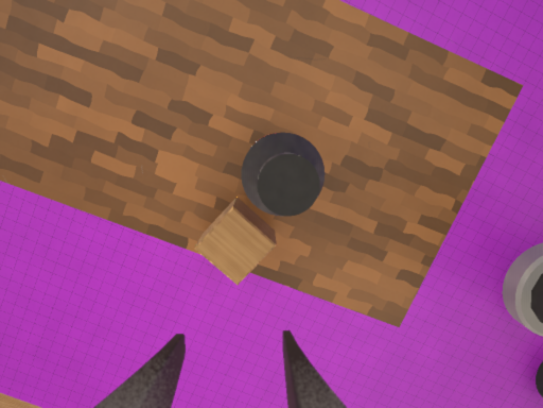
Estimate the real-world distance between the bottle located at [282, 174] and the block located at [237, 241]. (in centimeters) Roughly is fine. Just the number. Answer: 12
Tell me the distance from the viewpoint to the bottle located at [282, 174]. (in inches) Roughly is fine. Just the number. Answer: 6
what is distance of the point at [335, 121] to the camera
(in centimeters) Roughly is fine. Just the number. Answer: 30
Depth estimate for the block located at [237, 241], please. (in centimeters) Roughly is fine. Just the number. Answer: 27
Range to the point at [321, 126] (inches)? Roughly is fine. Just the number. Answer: 12
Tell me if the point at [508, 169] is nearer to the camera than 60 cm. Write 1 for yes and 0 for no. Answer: 1
